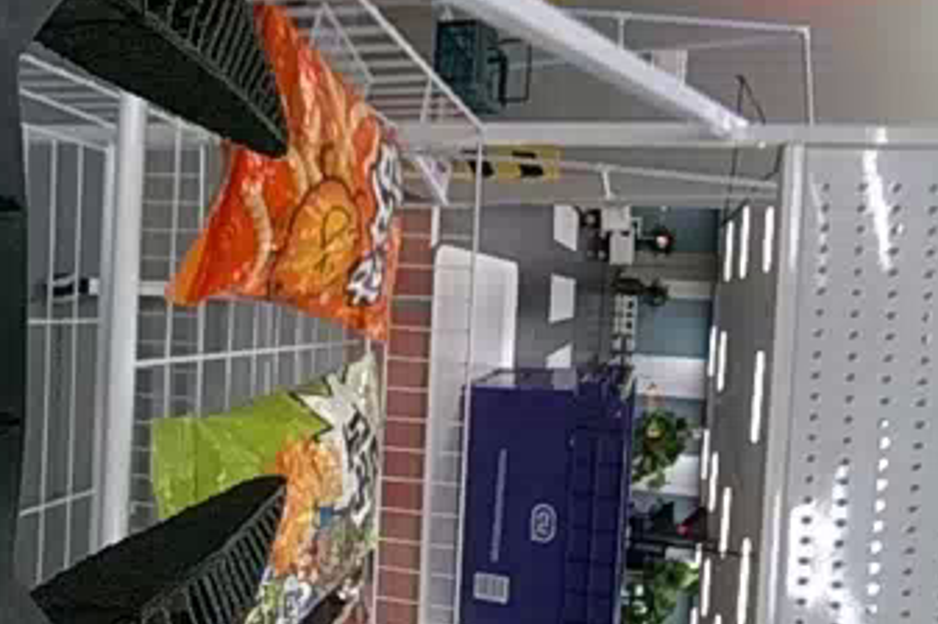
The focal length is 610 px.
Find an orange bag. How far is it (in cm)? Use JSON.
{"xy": [315, 204], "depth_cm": 33.3}
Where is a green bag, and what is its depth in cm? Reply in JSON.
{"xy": [204, 455], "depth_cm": 29.5}
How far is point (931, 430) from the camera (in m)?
0.441
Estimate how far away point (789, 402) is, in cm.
46.1
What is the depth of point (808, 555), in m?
0.455
